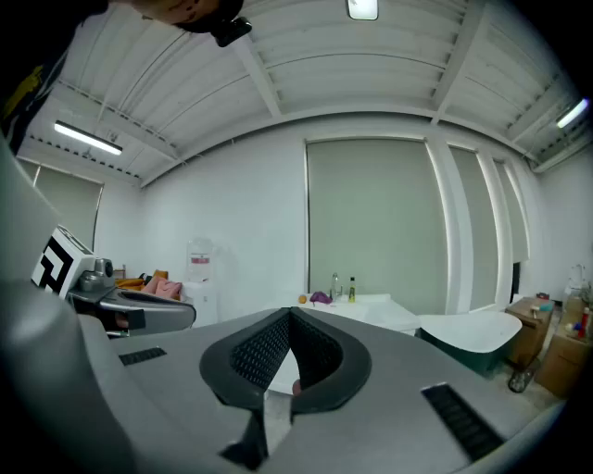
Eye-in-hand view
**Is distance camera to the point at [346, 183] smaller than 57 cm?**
No

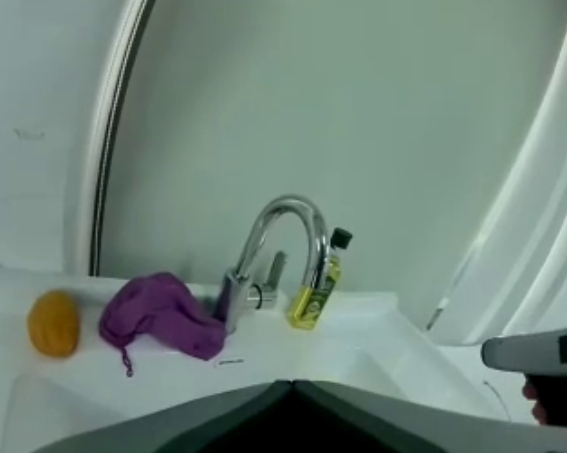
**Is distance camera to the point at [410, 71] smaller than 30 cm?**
No

